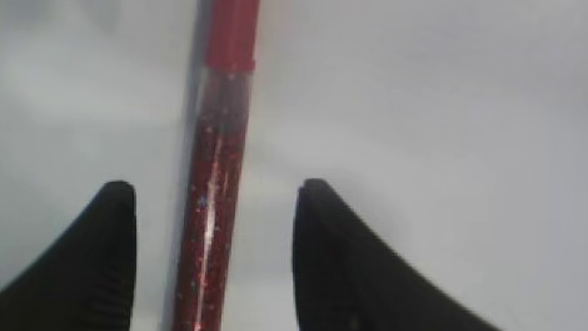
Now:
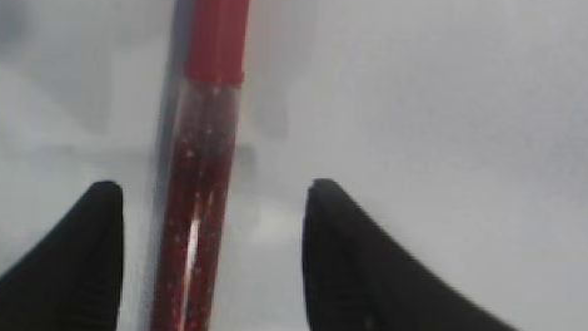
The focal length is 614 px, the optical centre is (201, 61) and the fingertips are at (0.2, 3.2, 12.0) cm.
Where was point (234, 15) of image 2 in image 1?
[246, 12]
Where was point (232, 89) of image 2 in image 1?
[245, 75]
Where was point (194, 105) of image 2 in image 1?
[213, 89]
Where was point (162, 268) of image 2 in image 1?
[186, 226]
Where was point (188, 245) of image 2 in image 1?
[207, 209]
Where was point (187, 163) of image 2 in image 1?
[206, 138]
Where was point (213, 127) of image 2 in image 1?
[229, 108]
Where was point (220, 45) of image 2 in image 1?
[234, 38]
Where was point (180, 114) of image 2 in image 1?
[201, 96]
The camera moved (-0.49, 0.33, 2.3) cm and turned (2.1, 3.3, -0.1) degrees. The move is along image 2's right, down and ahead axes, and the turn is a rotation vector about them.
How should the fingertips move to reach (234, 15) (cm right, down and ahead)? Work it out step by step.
Match in image 1: (246, 12)
Lens distortion: small
With the camera's turn undone = (246, 12) rotated by (-2.1, -3.3, 0.1) degrees = (211, 35)
Shift in x = 211 - 234 = -23 px
Pixels from centre = 211 - 201 = 10 px
Depth = (focal length × move right - pixels from centre × move ahead) / shift = (614 × (-0.49) - 10 × 2.3) / (-23) = (-300.86 - 23) / (-23) = -323.86 / (-23) = 14.1 cm
Right of the camera = (x - centre x) × depth / focal length = (234 - 201) × 14.1 / 614 = 0.8 cm
Down from the camera = (y - centre y) × depth / focal length = (15 - 61) × 14.1 / 614 = -1.1 cm
Offset = (right, down, depth) - fingertips = (0.8, -1.1, 14.1) - (0.2, 3.2, 12.0) = (0.6, -4.3, 2.1) cm
Would closing now pinch that exact spot? no
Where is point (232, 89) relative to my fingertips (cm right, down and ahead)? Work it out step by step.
Match in image 1: (245, 75)
Lens distortion: small
With the camera's turn undone = (245, 75) rotated by (-2.1, -3.3, 0.1) degrees = (210, 98)
Shift in x = 210 - 232 = -22 px
Pixels from centre = 210 - 201 = 9 px
Depth = (focal length × move right - pixels from centre × move ahead) / shift = (614 × (-0.49) - 9 × 2.3) / (-22) = (-300.86 - 20.7) / (-22) = -321.56 / (-22) = 14.6 cm
Right of the camera = (x - centre x) × depth / focal length = (232 - 201) × 14.6 / 614 = 0.7 cm
Down from the camera = (y - centre y) × depth / focal length = (89 - 61) × 14.6 / 614 = 0.7 cm
Offset = (right, down, depth) - fingertips = (0.7, 0.7, 14.6) - (0.2, 3.2, 12.0) = (0.5, -2.5, 2.6) cm
Would closing now pinch that exact spot? no
